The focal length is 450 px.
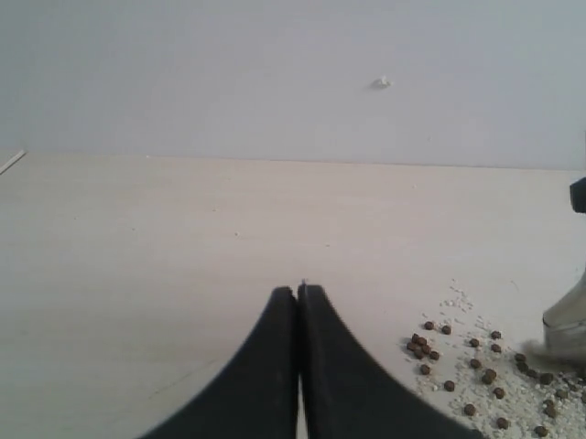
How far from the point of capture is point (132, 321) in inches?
15.74

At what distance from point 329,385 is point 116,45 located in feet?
2.064

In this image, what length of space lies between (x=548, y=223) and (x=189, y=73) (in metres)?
0.508

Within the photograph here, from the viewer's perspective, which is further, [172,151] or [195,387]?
[172,151]

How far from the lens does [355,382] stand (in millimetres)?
73

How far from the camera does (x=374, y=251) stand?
50.3 centimetres

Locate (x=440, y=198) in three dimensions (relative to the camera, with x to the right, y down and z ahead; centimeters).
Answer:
(20.4, 0.0, 61.5)

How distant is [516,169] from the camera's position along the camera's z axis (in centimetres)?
70.7

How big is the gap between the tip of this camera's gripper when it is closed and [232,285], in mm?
335

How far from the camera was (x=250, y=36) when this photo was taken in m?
0.596

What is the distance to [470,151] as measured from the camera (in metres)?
0.689

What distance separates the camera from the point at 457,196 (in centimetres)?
62.2

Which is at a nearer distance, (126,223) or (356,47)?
(126,223)

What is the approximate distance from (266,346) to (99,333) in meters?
0.350

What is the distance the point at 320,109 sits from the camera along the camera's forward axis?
0.653 meters

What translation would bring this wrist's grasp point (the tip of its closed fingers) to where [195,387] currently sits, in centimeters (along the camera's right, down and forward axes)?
(-7.4, 11.1, 22.4)

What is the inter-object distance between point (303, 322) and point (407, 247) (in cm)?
43.8

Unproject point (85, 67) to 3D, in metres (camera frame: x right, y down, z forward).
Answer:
(-0.281, -0.181, 0.622)

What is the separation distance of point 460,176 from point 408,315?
0.327 metres

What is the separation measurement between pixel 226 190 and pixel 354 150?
210 millimetres

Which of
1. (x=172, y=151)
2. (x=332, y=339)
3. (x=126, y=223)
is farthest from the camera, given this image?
(x=172, y=151)

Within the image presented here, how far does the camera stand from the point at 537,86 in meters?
0.630

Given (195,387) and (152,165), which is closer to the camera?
(195,387)

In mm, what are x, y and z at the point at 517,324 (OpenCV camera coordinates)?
(206, 114, 414)

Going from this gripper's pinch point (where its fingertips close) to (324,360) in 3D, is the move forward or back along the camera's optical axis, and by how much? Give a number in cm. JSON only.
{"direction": "back", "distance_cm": 3.9}

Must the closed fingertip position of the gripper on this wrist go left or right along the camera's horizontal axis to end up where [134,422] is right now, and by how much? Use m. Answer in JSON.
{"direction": "left", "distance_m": 0.111}

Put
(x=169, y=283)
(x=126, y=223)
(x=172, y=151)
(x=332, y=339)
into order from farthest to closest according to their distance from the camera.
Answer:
(x=172, y=151) → (x=126, y=223) → (x=169, y=283) → (x=332, y=339)
